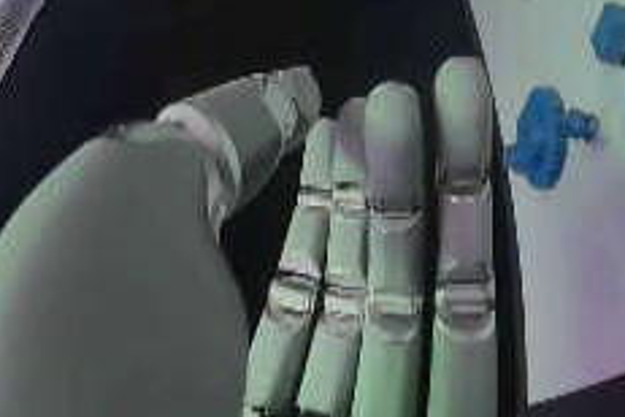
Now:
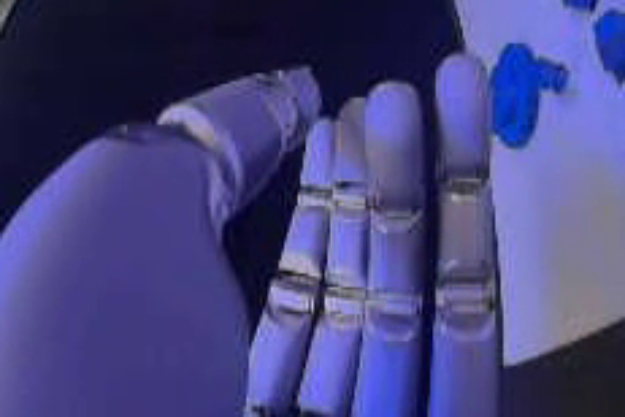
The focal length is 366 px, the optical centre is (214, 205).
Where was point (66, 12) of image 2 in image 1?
[86, 31]
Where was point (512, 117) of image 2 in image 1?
[540, 161]
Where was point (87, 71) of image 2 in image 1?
[107, 92]
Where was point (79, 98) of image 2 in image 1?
[99, 119]
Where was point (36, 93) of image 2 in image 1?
[55, 111]
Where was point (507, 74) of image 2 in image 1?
[535, 118]
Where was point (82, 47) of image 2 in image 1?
[102, 67]
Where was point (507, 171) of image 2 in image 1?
[533, 214]
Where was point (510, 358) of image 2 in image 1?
[531, 397]
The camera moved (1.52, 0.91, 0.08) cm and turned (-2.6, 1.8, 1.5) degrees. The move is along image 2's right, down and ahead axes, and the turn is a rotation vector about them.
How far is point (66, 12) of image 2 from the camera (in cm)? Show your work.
Match in image 1: (86, 31)
Lens distortion: too large to triangulate
Estimated depth: about 112.4 cm
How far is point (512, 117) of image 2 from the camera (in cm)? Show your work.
Match in image 1: (540, 161)
Lens distortion: too large to triangulate
Estimated depth: about 19.5 cm
